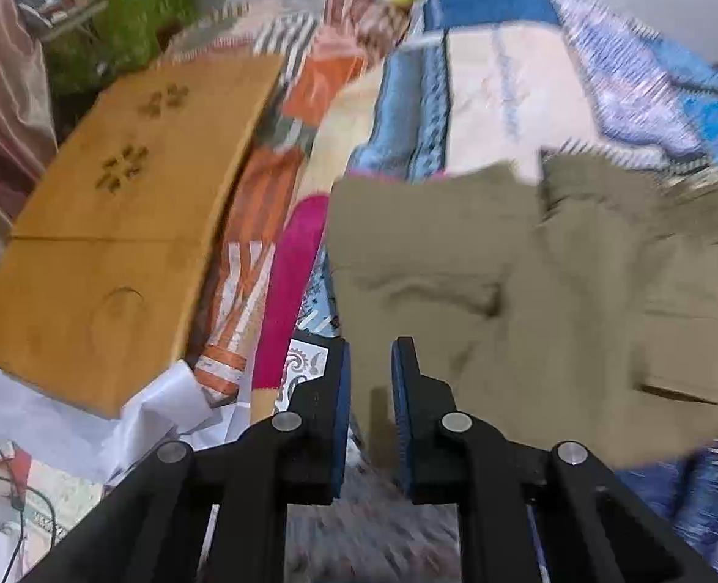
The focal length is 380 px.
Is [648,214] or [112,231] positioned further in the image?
[112,231]

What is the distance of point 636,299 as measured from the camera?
0.16m

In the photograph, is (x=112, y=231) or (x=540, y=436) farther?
(x=112, y=231)

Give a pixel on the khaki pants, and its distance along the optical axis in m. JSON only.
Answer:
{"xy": [554, 302], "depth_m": 0.166}

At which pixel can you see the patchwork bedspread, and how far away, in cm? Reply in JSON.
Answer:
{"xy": [524, 64], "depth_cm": 34.6}

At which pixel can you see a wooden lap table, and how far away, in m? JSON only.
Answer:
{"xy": [125, 228], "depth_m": 0.328}

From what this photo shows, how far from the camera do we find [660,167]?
290mm

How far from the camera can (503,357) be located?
15.8 centimetres

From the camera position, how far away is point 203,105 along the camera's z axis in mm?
420

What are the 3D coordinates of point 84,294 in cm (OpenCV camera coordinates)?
(-26.7, 1.0, 29.5)

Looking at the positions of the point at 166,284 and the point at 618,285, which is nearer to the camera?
the point at 618,285

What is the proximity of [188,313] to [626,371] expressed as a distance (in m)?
0.30

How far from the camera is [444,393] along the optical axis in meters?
0.09

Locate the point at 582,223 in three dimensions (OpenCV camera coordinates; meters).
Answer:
(0.125, -0.036, 0.182)

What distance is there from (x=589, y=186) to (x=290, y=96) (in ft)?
1.64

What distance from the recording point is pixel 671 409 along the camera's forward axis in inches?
5.21

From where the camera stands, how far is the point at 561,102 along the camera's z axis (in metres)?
0.33

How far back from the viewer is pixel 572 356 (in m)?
0.15

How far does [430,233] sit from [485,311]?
0.176 ft

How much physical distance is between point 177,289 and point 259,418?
5.99 inches
